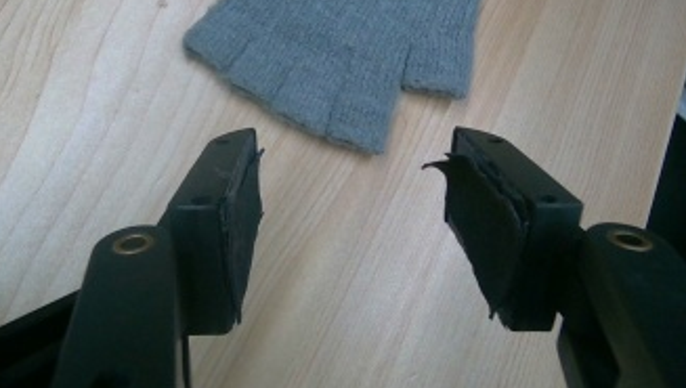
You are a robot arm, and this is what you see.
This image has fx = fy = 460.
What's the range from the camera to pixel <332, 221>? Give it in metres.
0.180m.

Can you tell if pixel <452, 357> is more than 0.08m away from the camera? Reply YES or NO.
YES.

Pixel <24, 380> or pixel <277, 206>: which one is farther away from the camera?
Pixel <277, 206>.

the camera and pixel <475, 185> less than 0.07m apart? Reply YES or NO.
NO.

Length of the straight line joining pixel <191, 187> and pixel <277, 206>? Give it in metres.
0.094m.

